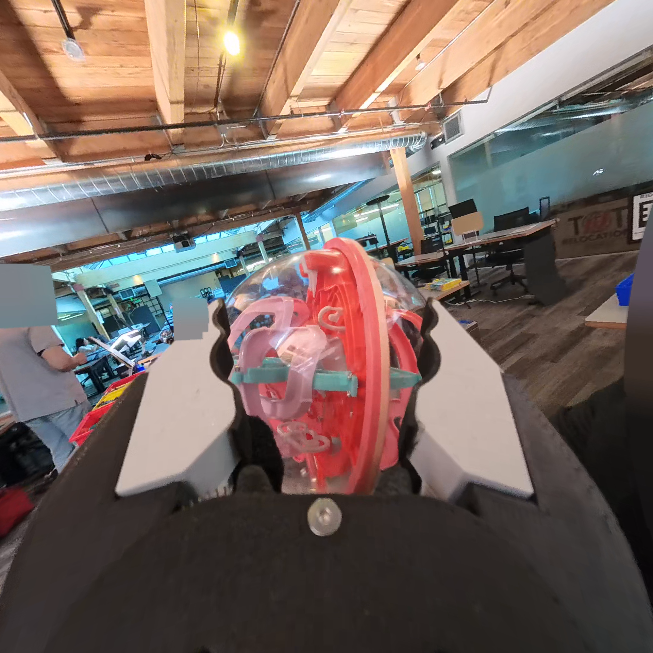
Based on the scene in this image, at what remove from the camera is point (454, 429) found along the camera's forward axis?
2.71 inches

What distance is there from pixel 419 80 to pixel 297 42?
8.467 feet

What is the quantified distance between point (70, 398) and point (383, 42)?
4756 millimetres

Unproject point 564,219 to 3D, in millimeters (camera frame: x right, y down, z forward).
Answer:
(3858, -1734, 4442)

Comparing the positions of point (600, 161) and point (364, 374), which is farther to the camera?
point (600, 161)

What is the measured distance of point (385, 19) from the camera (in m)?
2.944

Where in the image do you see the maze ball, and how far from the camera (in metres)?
(325,367), 0.140 metres

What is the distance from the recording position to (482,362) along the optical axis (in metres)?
0.090

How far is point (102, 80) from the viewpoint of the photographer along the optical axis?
256.6cm

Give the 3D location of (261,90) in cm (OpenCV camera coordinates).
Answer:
(-81.1, -293.5, 341.0)

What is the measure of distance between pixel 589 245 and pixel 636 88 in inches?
77.02

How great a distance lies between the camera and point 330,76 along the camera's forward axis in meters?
3.603

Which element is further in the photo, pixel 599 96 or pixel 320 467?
pixel 599 96

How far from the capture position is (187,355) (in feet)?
0.303

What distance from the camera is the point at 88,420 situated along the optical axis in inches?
63.00

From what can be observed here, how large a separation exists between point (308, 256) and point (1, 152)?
4.448 m

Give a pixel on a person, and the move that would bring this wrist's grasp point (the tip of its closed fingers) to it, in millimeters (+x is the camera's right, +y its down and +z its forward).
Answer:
[38,381], offset (-1926, 386, 1683)

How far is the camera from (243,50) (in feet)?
9.010

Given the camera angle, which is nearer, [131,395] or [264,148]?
[131,395]
